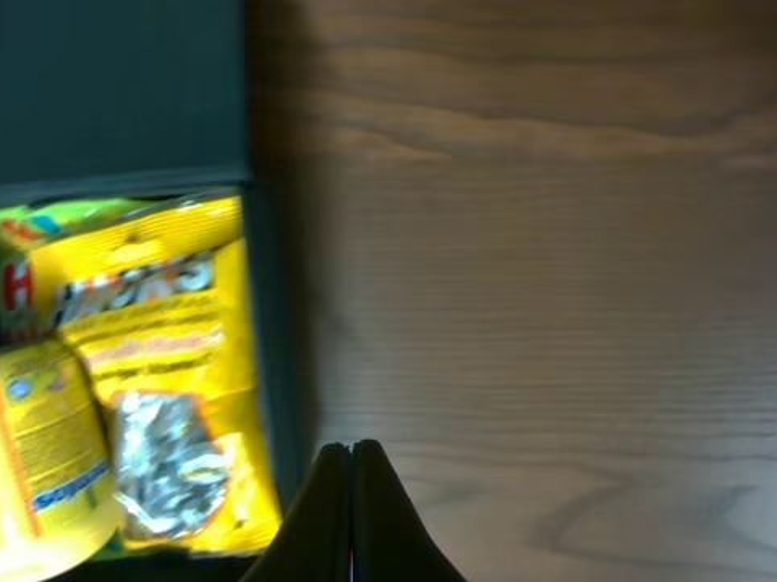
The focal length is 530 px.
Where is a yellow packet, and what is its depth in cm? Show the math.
Pixel: (148, 275)
Endpoints: (132, 222), (181, 547)
Span in pixels = √((181 − 132)² + (547 − 222)²) = 329 px
Physical span ≈ 14.1 cm
Depth = focal length × physical span / span in pixels = 530 × 14.1 / 329 = 22.7 cm
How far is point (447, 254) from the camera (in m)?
0.272
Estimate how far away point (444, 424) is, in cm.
29.0
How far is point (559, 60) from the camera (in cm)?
25.5
